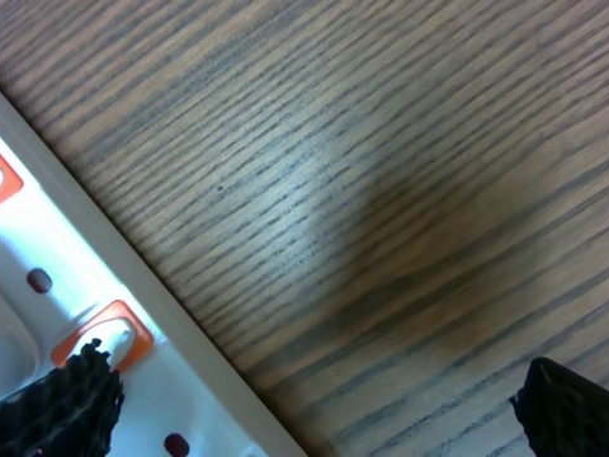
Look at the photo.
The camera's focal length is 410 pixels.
The range from the camera to pixel (585, 56) is eleven centimetres.
Pixel (302, 406) appears at a camera distance of thirteen centimetres.
In this image, the depth of pixel (571, 57) is roughly eleven centimetres.
In camera coordinates, pixel (542, 207) has a depth of eleven centimetres.
Measured from the camera, pixel (130, 111) is thirteen centimetres away.
The image puts pixel (227, 125) at a depth of thirteen centimetres.
Looking through the camera, pixel (312, 28) is about twelve centimetres away.
Straight-line distance, pixel (542, 207) to pixel (571, 57): four centimetres.
